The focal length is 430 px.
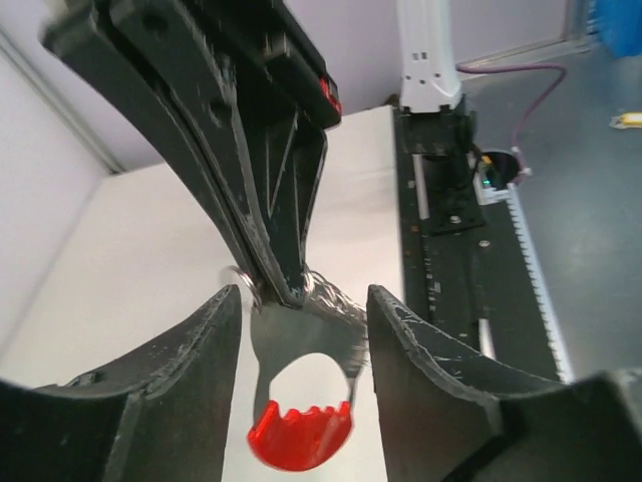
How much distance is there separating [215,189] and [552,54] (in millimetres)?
805

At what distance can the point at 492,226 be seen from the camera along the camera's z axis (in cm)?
57.0

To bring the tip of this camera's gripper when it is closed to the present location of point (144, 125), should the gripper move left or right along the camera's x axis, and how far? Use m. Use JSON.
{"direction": "left", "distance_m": 0.057}

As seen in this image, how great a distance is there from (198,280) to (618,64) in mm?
750

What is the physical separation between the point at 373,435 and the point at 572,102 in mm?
572

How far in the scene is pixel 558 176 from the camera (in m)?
0.590

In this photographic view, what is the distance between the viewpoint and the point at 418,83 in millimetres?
509

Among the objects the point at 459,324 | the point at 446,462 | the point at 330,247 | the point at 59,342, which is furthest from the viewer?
the point at 59,342

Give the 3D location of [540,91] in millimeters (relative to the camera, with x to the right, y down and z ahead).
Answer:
(356, -242, 708)

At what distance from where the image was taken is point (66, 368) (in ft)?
2.196

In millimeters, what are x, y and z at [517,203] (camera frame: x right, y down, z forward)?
(261, -50, 582)

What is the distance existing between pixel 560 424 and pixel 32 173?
103.2 cm

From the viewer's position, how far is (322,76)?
0.185 metres

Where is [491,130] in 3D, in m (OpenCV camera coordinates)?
(0.269, -0.176, 0.689)

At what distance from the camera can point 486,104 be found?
731 millimetres

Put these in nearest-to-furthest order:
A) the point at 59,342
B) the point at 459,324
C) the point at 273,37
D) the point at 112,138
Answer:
the point at 273,37 < the point at 459,324 < the point at 59,342 < the point at 112,138

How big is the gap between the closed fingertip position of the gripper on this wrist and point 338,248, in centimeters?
49.5

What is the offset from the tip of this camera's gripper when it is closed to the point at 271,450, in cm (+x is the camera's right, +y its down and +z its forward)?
(-1.4, 6.8, 2.6)

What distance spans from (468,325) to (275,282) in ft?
1.264

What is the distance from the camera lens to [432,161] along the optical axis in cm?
60.0

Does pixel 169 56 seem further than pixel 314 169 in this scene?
No

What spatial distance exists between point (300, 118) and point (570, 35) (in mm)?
791

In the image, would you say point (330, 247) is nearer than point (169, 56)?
No

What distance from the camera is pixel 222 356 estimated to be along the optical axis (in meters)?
0.113

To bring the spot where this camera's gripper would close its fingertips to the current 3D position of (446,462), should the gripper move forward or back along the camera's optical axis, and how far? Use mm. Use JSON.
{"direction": "back", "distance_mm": 84}

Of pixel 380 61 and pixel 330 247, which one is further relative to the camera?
pixel 380 61

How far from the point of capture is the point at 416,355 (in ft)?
0.286
